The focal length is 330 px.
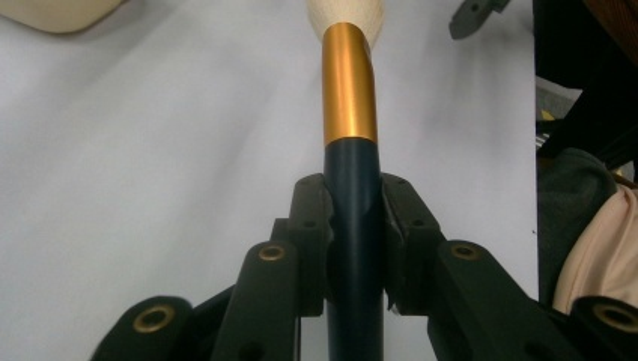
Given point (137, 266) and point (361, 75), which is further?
point (137, 266)

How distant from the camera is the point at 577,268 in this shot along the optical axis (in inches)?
9.54

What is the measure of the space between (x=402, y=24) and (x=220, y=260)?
0.802 feet

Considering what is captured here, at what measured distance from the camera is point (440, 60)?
0.264 m

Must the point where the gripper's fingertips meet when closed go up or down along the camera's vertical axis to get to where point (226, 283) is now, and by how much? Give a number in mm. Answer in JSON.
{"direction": "down", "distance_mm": 37}

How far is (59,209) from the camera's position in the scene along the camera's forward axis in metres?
0.141

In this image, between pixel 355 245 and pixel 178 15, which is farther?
pixel 178 15

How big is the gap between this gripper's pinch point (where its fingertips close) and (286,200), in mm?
61

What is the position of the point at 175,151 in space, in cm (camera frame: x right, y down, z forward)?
(-7.5, -1.5, 16.9)

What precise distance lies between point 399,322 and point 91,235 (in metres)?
0.141

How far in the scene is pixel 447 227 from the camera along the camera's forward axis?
0.599 ft

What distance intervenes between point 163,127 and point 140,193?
0.134 ft

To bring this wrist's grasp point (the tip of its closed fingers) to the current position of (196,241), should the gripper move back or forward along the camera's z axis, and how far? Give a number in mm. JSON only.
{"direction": "forward", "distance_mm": 34}

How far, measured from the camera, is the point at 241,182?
16.8 cm

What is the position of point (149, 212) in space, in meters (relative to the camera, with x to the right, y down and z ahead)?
(-0.078, 0.015, 0.149)

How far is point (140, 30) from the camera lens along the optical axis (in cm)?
20.7

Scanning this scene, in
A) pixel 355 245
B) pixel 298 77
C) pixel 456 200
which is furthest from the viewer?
pixel 298 77

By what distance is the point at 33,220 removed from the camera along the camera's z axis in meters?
0.137

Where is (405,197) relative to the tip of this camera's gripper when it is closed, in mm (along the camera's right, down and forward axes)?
(12, -3, -32)

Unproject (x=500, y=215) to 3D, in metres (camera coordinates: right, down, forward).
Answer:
(0.109, 0.021, 0.196)

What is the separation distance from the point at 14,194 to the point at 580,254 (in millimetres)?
351

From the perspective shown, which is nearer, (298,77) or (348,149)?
(348,149)

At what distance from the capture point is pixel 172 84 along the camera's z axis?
19.1cm

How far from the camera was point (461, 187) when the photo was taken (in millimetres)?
201

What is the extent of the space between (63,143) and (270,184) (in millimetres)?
101

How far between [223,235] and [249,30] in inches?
6.04

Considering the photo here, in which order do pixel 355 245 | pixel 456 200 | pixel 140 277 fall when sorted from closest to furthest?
pixel 355 245 < pixel 140 277 < pixel 456 200
